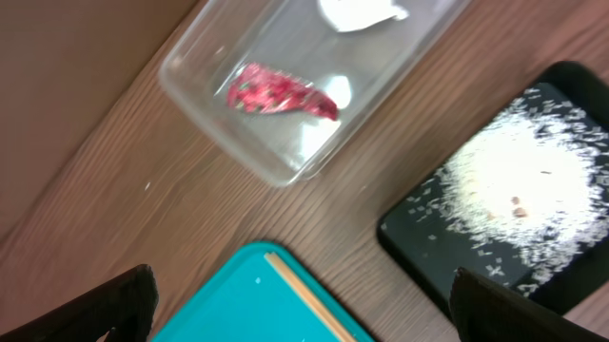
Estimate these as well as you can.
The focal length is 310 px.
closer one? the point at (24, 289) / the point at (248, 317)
The point at (248, 317).
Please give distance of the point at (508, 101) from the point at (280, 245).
0.318 m.
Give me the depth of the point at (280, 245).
0.394 m.
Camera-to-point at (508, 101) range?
0.346 m.
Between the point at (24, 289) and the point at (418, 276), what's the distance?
0.573 m.
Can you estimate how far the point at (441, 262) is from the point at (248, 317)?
0.248 m.
